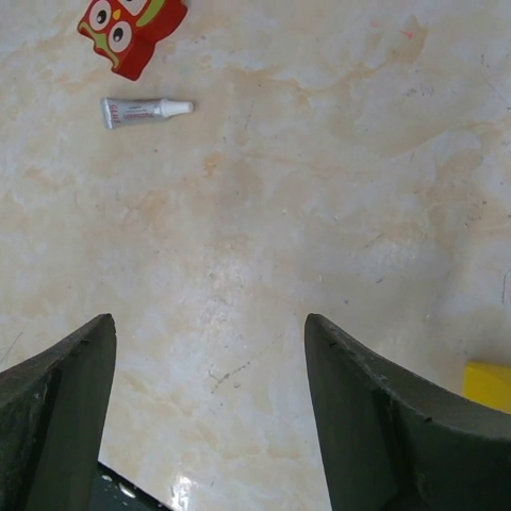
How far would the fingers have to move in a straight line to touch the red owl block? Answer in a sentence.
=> It measures 199 mm.
